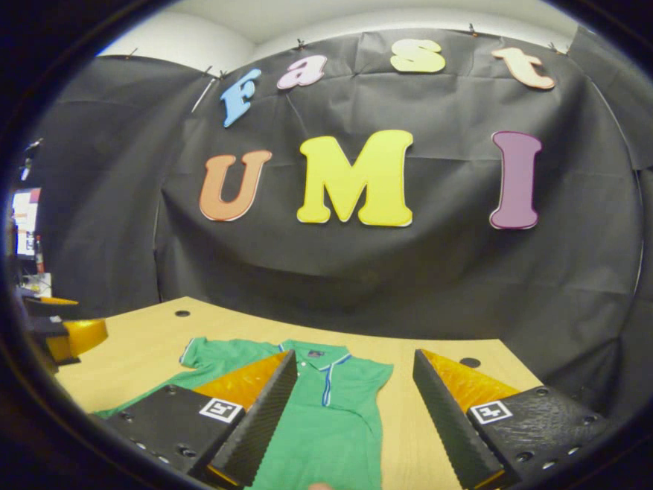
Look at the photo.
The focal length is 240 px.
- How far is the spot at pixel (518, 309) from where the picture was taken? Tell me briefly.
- About 487 millimeters from the camera.
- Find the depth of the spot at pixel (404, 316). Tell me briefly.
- Roughly 645 millimeters from the viewpoint.
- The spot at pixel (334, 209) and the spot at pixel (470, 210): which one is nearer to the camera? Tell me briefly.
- The closer one is the spot at pixel (470, 210).
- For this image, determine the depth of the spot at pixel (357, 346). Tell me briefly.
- Approximately 584 millimeters.
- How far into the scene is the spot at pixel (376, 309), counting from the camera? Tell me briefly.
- Roughly 678 millimeters from the viewpoint.
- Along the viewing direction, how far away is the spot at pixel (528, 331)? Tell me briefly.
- Maybe 452 millimeters.
